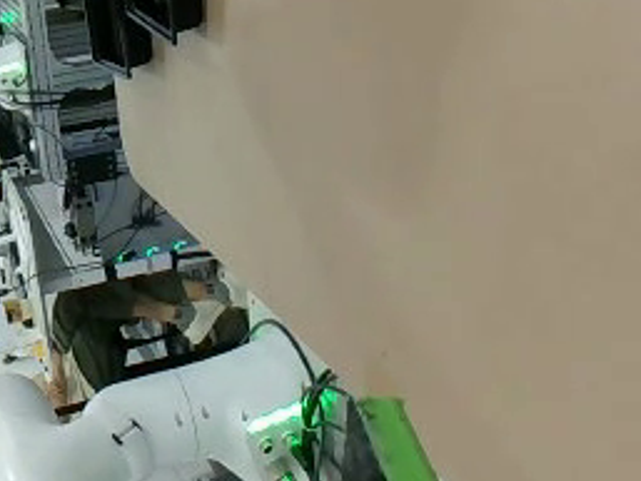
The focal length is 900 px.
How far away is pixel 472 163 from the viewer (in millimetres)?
443

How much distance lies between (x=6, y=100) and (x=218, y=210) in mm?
1982

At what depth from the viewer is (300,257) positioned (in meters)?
0.658

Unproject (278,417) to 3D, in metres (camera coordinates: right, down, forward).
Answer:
(-0.045, 0.203, 1.024)

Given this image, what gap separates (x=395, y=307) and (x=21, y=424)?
0.569 m

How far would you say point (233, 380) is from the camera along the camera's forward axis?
103.6cm

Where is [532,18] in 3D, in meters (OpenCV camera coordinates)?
(0.094, -0.094, 0.378)

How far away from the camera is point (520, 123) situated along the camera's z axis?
1.321 ft

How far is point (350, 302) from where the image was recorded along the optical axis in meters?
0.599

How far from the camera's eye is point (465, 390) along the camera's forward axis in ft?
1.614

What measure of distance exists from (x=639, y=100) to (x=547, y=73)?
0.177ft

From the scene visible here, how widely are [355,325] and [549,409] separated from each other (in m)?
0.198

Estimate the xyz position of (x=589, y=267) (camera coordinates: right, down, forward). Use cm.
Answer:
(11.8, 1.2, 38.2)

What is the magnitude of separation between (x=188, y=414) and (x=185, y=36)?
0.434 metres

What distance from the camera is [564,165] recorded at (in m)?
0.382

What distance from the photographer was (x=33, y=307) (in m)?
2.570

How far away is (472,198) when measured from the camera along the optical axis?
1.475 feet

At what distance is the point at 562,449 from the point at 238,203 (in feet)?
1.294
